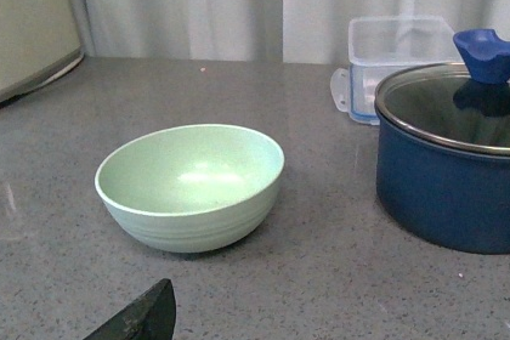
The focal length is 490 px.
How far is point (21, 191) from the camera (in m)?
0.425
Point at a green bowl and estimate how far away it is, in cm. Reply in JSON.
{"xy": [187, 190], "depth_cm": 40.6}
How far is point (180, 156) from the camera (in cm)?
40.7
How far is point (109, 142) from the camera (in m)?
0.510
